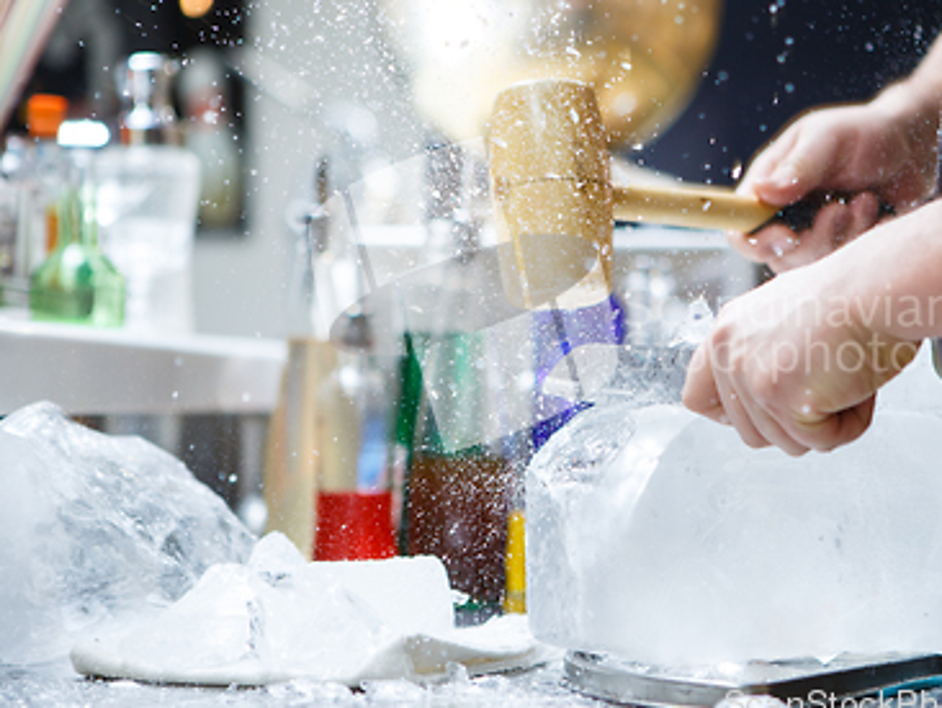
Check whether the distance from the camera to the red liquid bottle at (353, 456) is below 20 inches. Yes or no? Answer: no
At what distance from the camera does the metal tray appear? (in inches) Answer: 33.8 inches
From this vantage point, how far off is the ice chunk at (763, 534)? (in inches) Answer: 34.9 inches
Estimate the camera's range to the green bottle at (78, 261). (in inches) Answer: 60.8 inches
